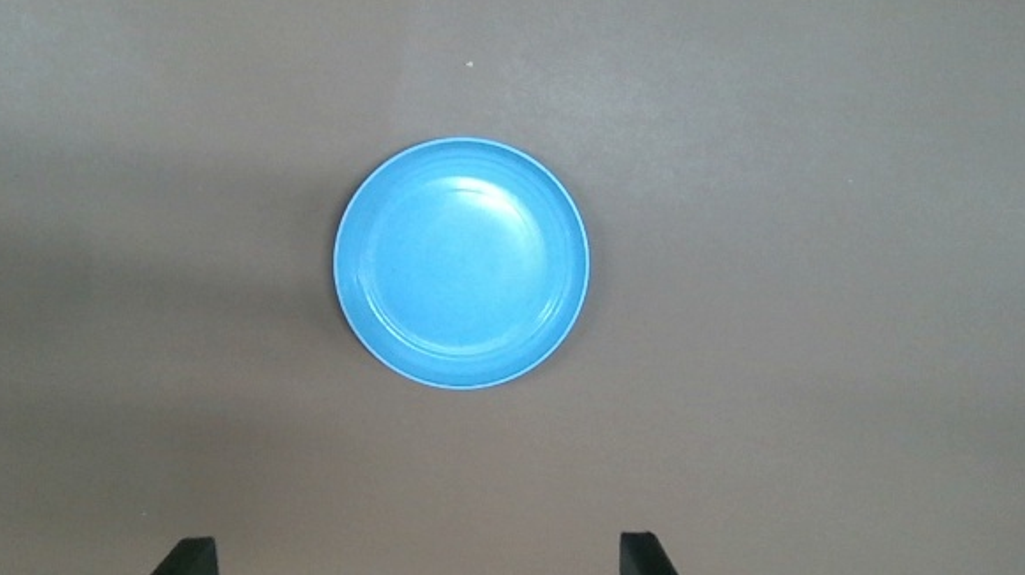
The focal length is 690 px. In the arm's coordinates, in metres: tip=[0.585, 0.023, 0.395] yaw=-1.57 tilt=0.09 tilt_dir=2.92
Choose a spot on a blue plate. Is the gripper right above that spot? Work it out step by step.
Blue plate: pixel (463, 251)
Where the gripper would land: (455, 274)
Gap right in the image ~ 0.006 m
Gap up in the image ~ 0.019 m
Image right, in the arm's axes = (cos(yaw), sin(yaw)) = (cos(-1.57), sin(-1.57)) = (0.001, -1.000)
Image up, in the arm's axes = (-sin(yaw), cos(yaw)) = (1.000, 0.001)
Move = gap right * image right + gap up * image up = 0.006 * (0.001, -1.000) + 0.019 * (1.000, 0.001) = (0.019, -0.006) m
Target = tip + move = (0.585, 0.023) + (0.019, -0.006) = (0.604, 0.017) m
Distance to move = sqrt(0.019**2 + (-0.006)**2) = 0.01992 m
Lined up (within 0.02 m)? 0.01992 < 0.02, so yes
